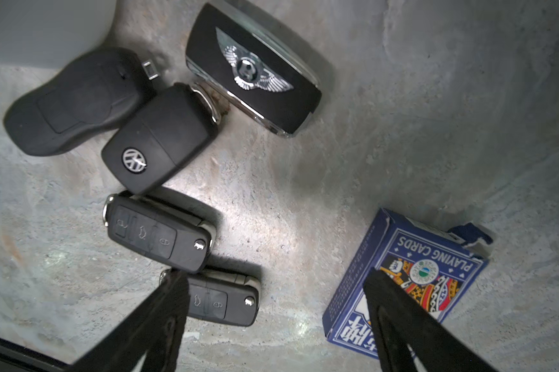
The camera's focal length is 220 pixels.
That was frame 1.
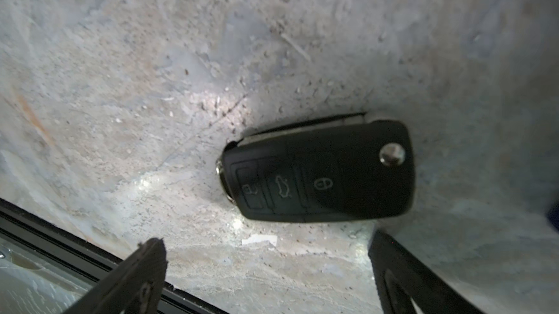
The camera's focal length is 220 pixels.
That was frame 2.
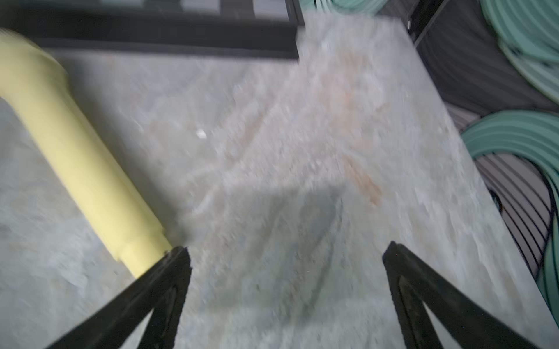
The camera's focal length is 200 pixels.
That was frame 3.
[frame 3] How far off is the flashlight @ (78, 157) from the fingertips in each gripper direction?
Left: 157 mm, then up: 31 mm, then forward: 76 mm.
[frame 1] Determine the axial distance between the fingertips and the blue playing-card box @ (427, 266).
~33 mm.
